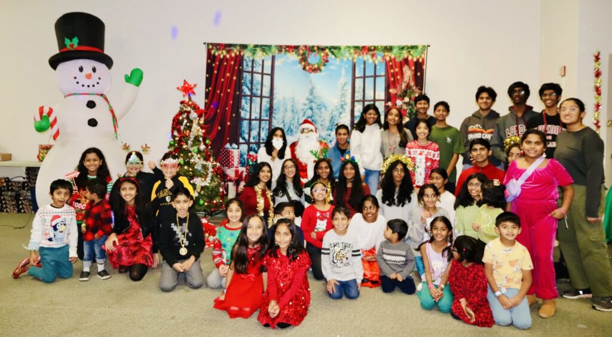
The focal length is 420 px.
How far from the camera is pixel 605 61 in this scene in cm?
554

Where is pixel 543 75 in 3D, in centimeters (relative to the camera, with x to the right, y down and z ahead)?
(381, -150, 671)

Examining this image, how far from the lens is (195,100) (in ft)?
24.3

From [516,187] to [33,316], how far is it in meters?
3.76

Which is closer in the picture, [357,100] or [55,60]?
[55,60]

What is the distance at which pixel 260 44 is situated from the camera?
7.26 metres

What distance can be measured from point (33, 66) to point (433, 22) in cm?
710

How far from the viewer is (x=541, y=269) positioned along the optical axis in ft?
10.5

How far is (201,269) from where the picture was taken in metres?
4.04

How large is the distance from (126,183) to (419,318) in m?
2.90

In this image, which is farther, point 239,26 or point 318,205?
point 239,26

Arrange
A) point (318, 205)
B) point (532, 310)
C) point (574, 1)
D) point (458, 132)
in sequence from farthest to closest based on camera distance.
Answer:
1. point (574, 1)
2. point (458, 132)
3. point (318, 205)
4. point (532, 310)

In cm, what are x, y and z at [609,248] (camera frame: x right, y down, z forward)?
(362, 95, 498)

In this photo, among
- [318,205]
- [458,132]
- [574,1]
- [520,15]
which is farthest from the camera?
[520,15]

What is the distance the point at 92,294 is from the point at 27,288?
24.6 inches

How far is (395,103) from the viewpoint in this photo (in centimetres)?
679

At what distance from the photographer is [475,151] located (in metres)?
4.07

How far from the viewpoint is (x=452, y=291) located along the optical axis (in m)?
3.19

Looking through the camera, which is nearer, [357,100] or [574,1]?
[574,1]

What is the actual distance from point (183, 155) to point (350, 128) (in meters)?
2.82

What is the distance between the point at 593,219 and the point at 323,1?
18.0 ft

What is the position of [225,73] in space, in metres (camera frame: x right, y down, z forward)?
(-1.39, -1.64, 7.20)

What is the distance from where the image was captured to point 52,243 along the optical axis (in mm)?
3750
